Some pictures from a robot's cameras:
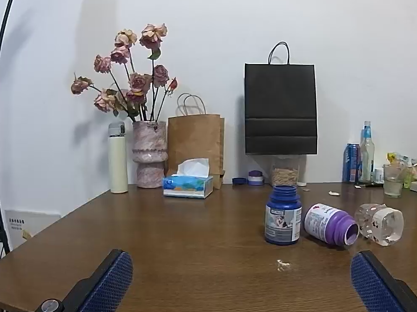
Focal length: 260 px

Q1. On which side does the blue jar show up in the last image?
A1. Right

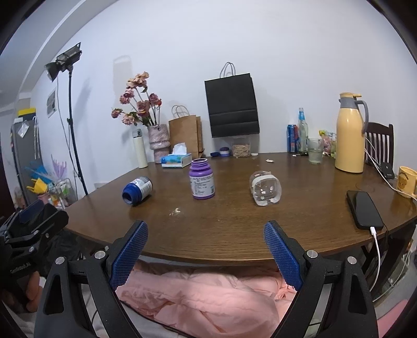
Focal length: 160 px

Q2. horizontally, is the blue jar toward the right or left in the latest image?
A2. Left

